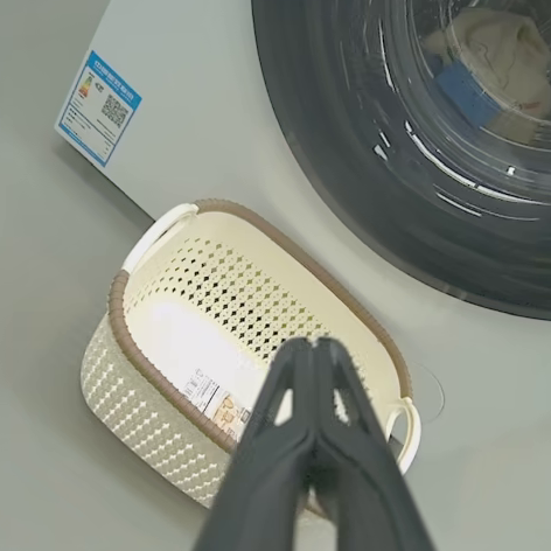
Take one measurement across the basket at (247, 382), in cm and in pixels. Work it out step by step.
Actual size ≈ 24.4 cm
Opposite edges: (166, 476), (337, 281)
Size in the image = sqrt((337 - 166)^2 + (476 - 281)^2) = 259 px
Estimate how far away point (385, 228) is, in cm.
47.7
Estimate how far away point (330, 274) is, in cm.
57.5
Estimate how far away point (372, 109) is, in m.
0.44
